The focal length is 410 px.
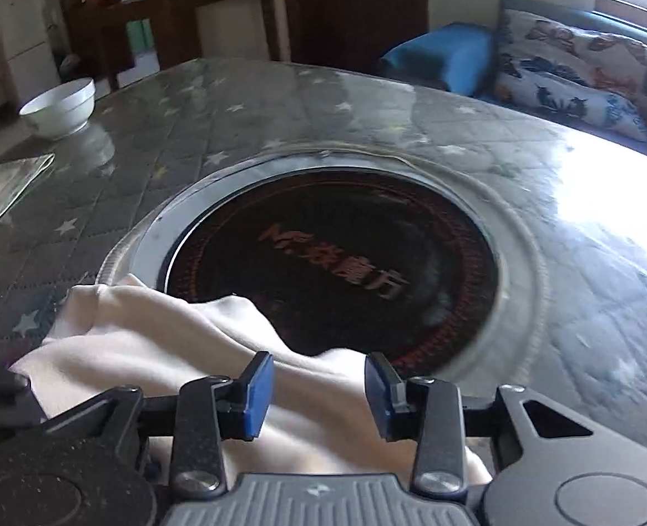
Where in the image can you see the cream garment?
[161,337]

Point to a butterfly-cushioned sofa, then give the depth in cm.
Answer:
(596, 60), 113.2 cm

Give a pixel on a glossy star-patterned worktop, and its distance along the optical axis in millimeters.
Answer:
[263,121], 446 millimeters

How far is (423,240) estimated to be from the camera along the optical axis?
284 mm

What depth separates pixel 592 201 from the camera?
30.3 cm

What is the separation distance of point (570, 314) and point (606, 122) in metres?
1.31

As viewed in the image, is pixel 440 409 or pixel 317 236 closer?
pixel 440 409

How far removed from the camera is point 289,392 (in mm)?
179

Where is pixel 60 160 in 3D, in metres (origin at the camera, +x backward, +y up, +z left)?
(-0.437, 0.132, 0.336)

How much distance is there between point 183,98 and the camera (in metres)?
0.54

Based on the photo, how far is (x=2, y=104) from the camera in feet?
9.95

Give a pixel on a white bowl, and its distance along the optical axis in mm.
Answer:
[60, 107], 460 mm

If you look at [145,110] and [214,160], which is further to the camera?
[145,110]

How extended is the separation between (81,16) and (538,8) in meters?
4.30

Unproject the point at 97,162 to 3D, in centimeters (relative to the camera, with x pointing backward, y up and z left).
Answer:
(-41.4, 11.6, 26.0)

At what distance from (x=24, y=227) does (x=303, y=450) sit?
36.4 cm

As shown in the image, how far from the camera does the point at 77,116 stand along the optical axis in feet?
1.61

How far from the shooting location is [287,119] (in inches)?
17.53

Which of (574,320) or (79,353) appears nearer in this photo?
(79,353)

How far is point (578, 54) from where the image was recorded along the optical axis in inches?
45.59

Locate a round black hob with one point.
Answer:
[334, 266]

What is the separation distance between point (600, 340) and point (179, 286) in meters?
0.27
